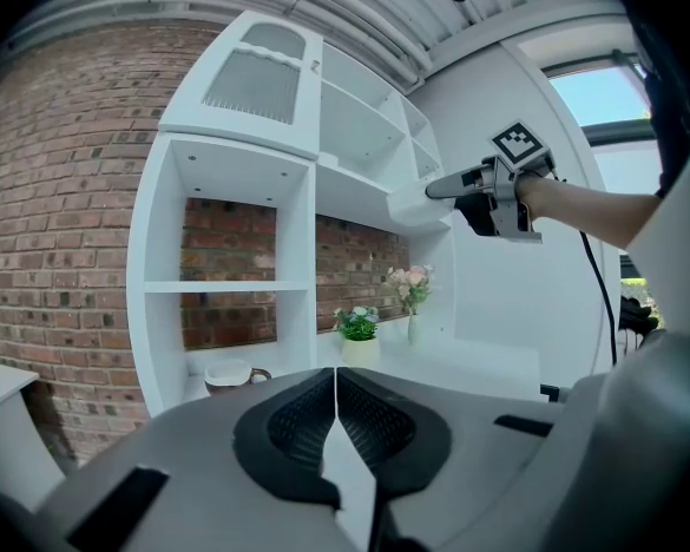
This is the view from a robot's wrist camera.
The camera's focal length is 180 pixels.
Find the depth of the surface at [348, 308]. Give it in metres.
about 0.767 m

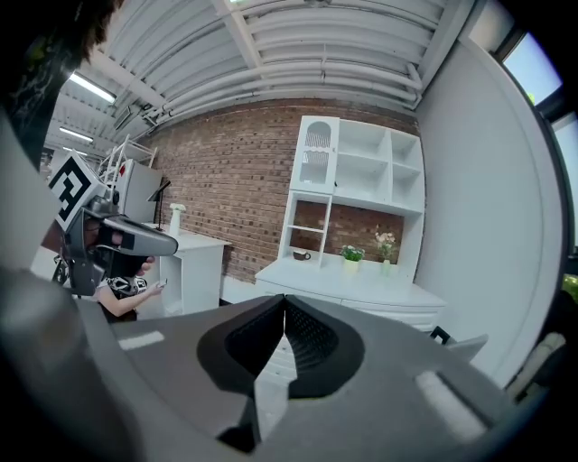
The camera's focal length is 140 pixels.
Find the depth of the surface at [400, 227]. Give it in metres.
about 1.043 m

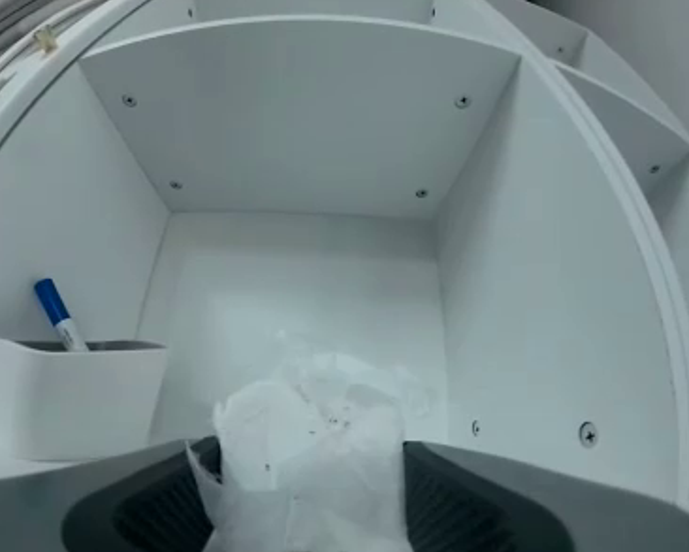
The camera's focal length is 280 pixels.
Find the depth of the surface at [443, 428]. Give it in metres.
about 0.290 m

